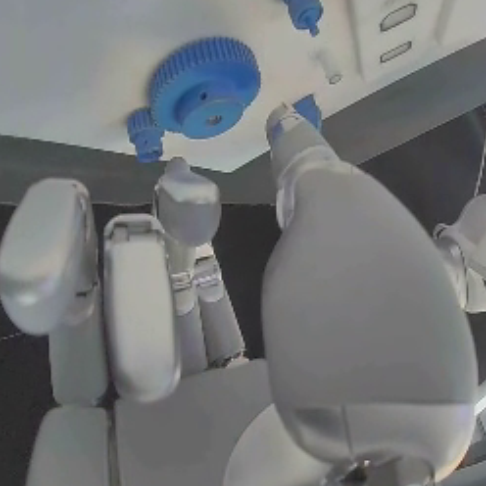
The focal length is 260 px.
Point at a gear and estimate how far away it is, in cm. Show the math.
Pixel: (204, 91)
Endpoints: (204, 38), (204, 138)
Size in pixels = 138 - 38 = 100 px
True size ≈ 4.6 cm
Depth = focal length · true size / size in pixels = 260 · 4.6 / 100 = 12.0 cm
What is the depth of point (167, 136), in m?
0.180
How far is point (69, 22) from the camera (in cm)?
7.2
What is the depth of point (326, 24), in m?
0.126
